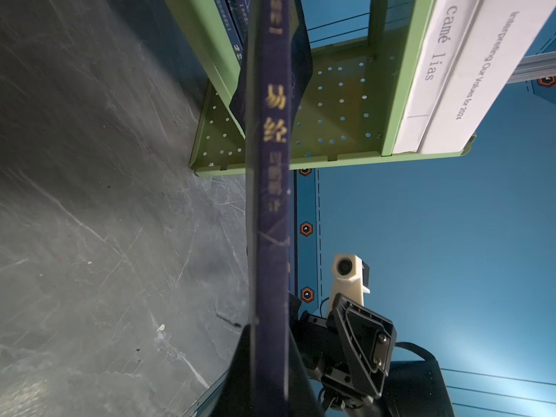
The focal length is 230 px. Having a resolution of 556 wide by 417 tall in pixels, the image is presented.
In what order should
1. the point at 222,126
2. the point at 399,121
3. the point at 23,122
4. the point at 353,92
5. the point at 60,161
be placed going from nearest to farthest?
the point at 23,122
the point at 60,161
the point at 399,121
the point at 353,92
the point at 222,126

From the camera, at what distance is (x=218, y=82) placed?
0.20m

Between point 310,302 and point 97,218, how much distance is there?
2.166 feet

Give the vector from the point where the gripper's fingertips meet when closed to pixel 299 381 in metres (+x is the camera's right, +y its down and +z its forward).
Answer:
(0.012, -0.004, -0.027)

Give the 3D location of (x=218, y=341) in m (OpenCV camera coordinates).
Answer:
(-0.108, 0.223, 0.421)

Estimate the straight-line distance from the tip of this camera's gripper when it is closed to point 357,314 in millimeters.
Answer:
149

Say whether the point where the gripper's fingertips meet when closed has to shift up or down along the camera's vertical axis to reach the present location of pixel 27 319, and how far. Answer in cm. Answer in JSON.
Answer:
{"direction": "down", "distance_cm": 2.6}

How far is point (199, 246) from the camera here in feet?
1.22

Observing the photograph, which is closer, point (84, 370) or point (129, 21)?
point (84, 370)

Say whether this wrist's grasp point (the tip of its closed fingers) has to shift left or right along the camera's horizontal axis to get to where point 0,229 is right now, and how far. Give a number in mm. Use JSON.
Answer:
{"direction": "left", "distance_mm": 183}

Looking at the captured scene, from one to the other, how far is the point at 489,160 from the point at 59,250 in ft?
3.09

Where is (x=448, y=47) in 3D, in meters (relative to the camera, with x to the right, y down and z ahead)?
(0.118, -0.105, 0.167)

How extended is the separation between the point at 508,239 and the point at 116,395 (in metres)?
0.88

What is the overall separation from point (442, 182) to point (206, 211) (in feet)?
2.26

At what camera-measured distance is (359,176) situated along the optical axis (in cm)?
77.7

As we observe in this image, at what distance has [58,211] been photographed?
182 mm

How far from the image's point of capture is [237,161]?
0.34m

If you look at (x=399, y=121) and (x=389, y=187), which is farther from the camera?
(x=389, y=187)

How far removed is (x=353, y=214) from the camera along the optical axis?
0.76 m

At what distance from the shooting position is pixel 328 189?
2.611ft

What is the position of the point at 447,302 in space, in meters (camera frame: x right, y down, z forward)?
(0.459, 0.237, 0.664)

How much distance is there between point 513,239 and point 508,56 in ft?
2.25

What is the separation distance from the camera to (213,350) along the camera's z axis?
15.91 inches

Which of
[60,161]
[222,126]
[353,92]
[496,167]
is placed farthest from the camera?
[496,167]

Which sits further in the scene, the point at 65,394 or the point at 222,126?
the point at 222,126

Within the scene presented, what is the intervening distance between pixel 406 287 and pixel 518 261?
27.1cm

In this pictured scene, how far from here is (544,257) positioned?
629 mm
